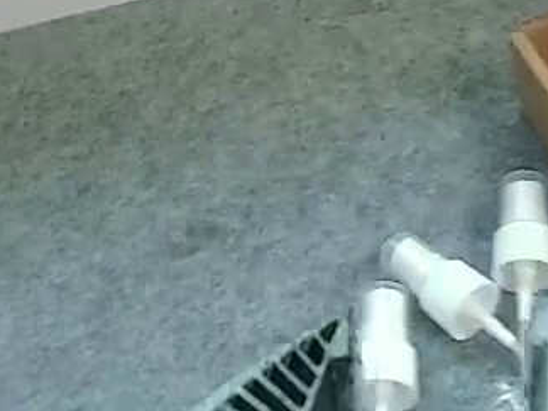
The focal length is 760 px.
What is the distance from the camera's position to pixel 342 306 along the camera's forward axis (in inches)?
11.06

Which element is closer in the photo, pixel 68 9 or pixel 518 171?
pixel 518 171

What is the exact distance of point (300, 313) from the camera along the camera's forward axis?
0.285 metres

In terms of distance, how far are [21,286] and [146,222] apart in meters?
0.058

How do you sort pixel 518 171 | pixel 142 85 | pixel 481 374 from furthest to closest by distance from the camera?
pixel 142 85 > pixel 518 171 > pixel 481 374

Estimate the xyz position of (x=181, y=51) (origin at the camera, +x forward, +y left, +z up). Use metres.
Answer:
(0.424, 0.049, 0.083)

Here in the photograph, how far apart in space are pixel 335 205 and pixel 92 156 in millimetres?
135

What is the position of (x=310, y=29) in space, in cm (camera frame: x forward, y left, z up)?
(40.3, -1.9, 9.2)

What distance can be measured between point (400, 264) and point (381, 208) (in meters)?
0.043

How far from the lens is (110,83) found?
16.65 inches

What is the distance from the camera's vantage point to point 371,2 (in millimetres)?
403

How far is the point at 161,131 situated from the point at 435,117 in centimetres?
13.5

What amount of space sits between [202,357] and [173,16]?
0.234 meters

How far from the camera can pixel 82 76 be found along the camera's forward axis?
0.435 m

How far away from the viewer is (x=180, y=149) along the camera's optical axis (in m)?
0.370

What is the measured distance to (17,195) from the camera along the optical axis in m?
0.383

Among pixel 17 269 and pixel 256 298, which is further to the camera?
pixel 17 269

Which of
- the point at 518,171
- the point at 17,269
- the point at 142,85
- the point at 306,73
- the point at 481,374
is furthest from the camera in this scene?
the point at 142,85

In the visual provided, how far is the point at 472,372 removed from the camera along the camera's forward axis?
0.810 feet

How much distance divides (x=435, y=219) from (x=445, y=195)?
12 millimetres

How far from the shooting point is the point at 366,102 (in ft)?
1.157

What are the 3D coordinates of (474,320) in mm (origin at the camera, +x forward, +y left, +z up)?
(247, -66, -38)

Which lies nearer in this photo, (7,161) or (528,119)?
(528,119)
